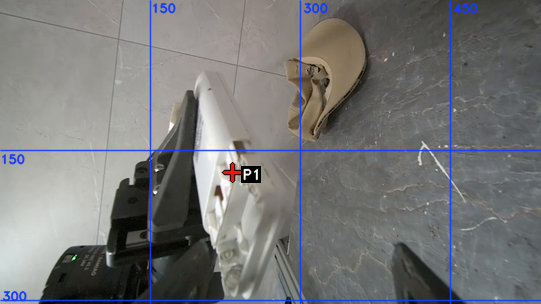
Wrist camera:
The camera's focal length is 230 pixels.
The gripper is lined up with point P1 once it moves 2.5 centimeters to the left and 3.4 centimeters up.
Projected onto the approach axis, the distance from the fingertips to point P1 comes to 0.7 centimeters.
